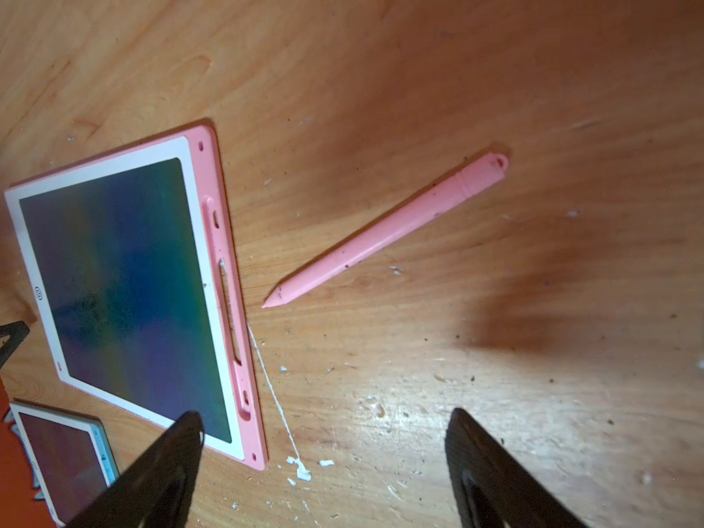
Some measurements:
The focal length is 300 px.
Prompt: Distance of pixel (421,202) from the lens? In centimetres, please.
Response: Approximately 11.1 centimetres.

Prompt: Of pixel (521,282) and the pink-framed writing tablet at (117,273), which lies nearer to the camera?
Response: Pixel (521,282).

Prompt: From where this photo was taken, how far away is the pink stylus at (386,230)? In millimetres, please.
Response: Approximately 119 millimetres.

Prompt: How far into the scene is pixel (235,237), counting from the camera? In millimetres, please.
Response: Approximately 156 millimetres.

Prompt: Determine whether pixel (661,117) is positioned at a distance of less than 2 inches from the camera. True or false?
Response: False.

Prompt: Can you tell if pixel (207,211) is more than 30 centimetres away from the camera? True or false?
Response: False.

